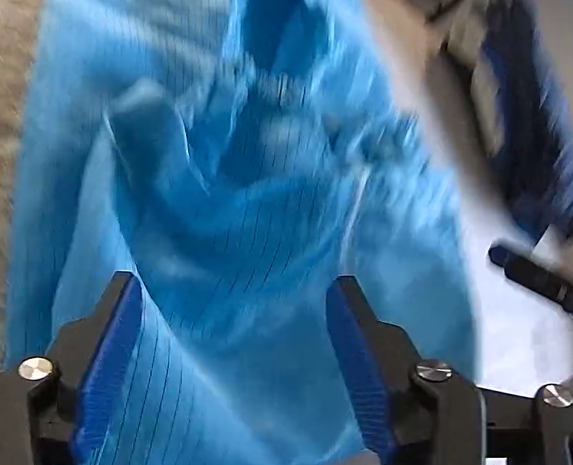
The distance from the camera to the surface at column 128, row 119 is 6.8 in.
The distance from the camera to the surface at column 243, row 317 is 7.3 in.
The range from the camera to the surface at column 195, row 24 is 9.5 in.
In this image, the depth of the surface at column 293, row 257 is roughly 7.5 in.
From the viewpoint, the surface at column 538, row 233 is farther than the surface at column 31, row 218 by approximately 17.7 in.
The estimated distance from the surface at column 128, row 119 to the surface at column 195, row 24 is 4.1 in.
The straight-line distance between the surface at column 538, row 233 and the surface at column 67, row 425 is 26.8 in.
